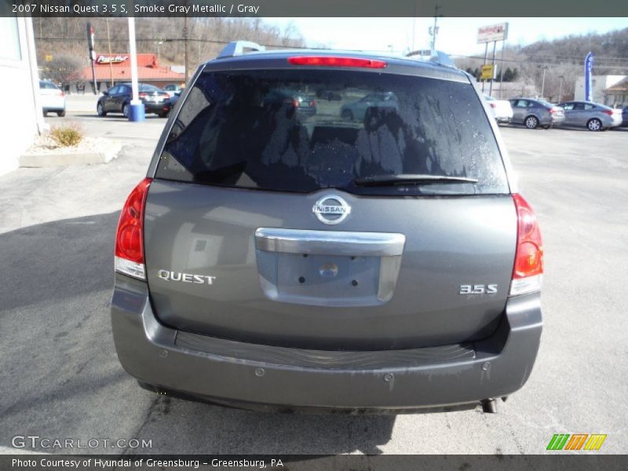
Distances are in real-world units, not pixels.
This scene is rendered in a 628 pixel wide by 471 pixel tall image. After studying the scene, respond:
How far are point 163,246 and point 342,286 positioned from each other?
0.80 metres

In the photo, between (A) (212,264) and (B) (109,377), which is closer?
(A) (212,264)

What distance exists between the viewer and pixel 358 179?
7.38 feet

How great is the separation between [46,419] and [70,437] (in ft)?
0.74

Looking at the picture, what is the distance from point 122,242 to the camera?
243 centimetres

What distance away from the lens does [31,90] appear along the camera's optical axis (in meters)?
11.8

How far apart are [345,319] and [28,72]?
1211 centimetres

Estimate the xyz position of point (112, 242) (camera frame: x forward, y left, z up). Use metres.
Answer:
(5.92, 2.24, -0.08)

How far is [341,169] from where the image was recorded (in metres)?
2.27

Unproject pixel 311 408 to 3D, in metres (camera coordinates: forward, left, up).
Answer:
(2.27, 0.01, -0.74)

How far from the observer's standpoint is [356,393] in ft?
7.27

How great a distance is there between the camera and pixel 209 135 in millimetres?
2400

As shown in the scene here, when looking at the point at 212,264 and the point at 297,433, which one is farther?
the point at 297,433

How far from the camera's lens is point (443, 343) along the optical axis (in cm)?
234

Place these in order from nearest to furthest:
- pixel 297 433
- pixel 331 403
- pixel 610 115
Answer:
pixel 331 403, pixel 297 433, pixel 610 115

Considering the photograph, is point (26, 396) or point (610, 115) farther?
point (610, 115)

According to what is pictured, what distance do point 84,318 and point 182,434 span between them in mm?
1758

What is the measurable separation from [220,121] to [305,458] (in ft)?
5.48

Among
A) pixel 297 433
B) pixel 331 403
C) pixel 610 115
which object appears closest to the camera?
pixel 331 403

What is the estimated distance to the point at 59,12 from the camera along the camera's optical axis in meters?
34.8

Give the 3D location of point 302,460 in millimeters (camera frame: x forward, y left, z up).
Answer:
(2596, 55, -1096)

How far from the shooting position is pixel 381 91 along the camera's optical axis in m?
2.45

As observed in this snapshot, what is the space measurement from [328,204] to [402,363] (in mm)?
738
